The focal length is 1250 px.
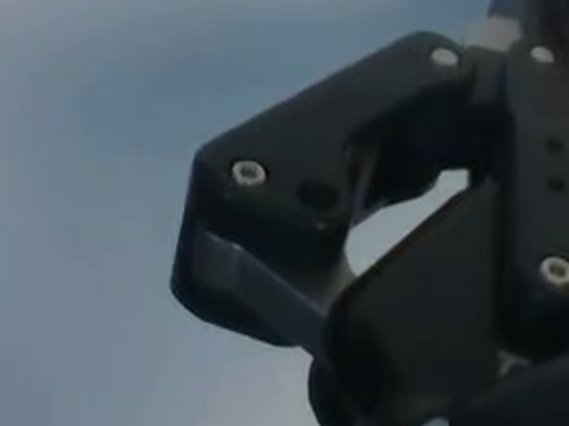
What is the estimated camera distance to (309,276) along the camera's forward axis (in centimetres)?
16.3

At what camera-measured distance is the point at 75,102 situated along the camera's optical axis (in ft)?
1.07

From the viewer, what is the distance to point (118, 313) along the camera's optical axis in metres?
0.37

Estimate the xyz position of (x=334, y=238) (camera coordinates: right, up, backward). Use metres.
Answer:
(0.006, -0.003, -0.161)

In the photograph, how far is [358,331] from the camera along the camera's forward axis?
0.14m

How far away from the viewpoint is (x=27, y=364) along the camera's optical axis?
0.38 meters

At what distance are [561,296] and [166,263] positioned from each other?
0.23 m

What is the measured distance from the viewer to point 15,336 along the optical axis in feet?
1.24

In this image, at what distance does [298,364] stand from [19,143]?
107 millimetres

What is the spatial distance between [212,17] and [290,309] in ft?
0.52

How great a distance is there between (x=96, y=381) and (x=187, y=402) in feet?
0.09

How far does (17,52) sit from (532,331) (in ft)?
0.67

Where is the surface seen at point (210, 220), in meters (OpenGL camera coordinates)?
(-0.010, -0.001, -0.165)

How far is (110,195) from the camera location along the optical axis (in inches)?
13.53

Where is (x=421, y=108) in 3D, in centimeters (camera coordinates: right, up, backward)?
(2.1, 1.6, -18.9)

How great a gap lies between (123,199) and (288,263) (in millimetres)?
186

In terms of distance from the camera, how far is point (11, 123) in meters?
0.33

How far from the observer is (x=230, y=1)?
0.30 metres
